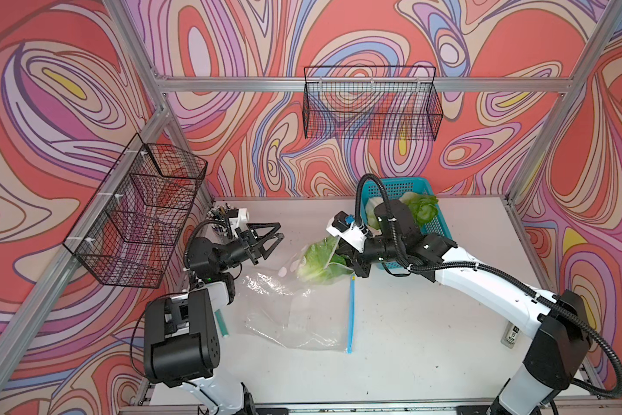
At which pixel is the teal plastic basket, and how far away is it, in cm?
(438, 225), 103.1 cm
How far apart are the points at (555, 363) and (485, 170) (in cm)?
87.4
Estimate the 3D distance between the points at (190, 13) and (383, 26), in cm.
48.7
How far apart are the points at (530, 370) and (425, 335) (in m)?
0.40
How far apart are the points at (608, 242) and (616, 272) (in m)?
0.08
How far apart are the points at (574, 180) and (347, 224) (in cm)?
71.8
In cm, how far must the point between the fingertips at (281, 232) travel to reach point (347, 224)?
23.6
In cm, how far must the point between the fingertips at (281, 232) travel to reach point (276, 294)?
24.2
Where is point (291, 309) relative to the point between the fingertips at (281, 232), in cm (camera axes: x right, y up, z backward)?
0.4, -22.4, -11.8
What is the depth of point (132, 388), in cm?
82.0
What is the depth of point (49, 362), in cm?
60.0
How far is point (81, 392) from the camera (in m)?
0.67
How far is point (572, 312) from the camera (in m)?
0.48
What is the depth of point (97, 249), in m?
0.67
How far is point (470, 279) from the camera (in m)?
0.53
